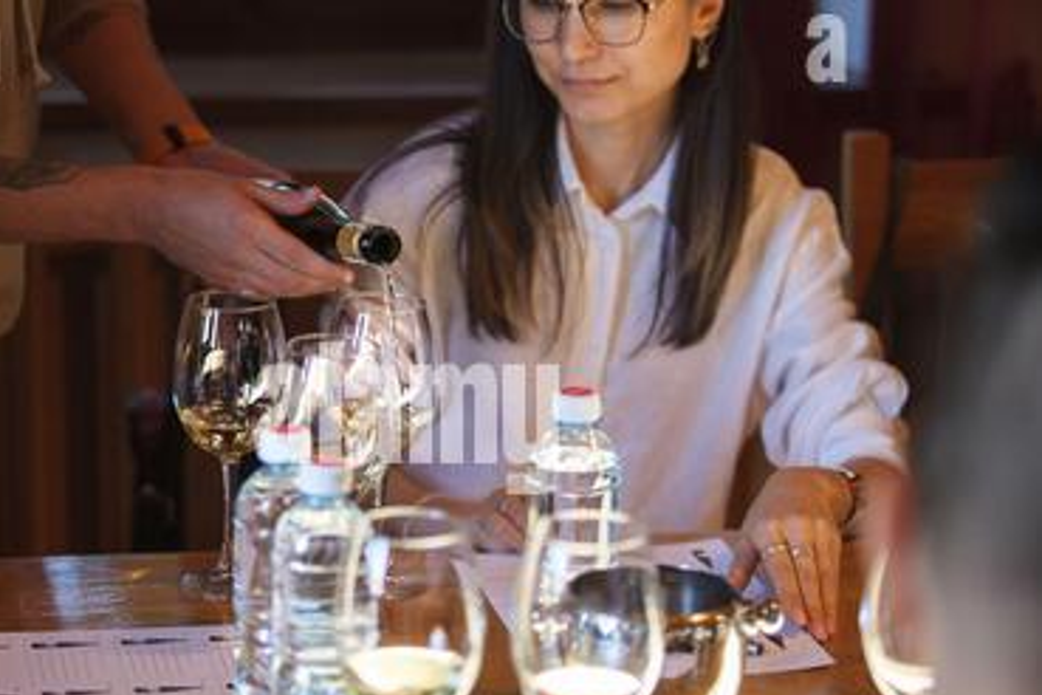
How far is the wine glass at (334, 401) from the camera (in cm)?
160.4
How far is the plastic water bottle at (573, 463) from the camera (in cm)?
165.7
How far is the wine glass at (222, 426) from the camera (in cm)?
163.0
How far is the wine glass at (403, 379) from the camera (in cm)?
164.4
